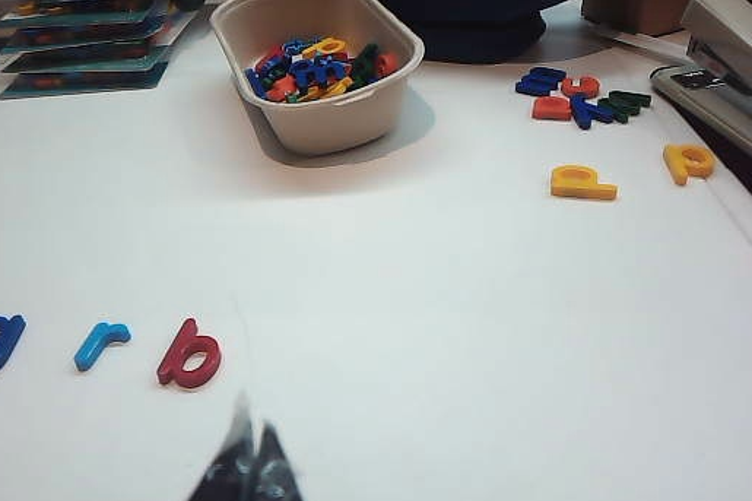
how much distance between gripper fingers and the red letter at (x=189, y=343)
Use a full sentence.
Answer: The distance separating the red letter at (x=189, y=343) from the fingertips is 20.1 centimeters.
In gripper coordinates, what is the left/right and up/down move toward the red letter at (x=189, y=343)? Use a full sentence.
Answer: To center the red letter at (x=189, y=343) on the tool axis, the gripper moves 4.9 centimeters to the left and 12.9 centimeters down.
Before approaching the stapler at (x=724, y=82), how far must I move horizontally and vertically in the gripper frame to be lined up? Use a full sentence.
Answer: In the tool frame, pointing the fingers straight at the stapler at (x=724, y=82) calls for a shift of 25.1 centimeters to the right and 7.9 centimeters down.
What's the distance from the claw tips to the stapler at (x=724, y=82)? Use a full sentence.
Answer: The distance from the fingertips to the stapler at (x=724, y=82) is 41.5 centimeters.
